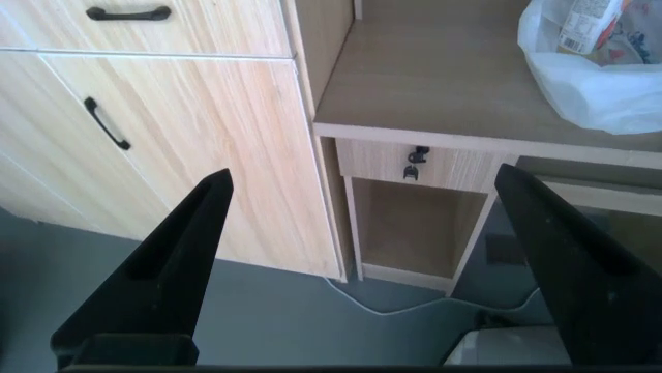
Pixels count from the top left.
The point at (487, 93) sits 48 centimetres from the camera.
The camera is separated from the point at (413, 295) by 91 centimetres.
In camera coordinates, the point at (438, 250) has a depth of 87 centimetres.
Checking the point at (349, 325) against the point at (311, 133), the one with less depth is the point at (311, 133).
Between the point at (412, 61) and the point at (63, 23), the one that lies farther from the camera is the point at (412, 61).
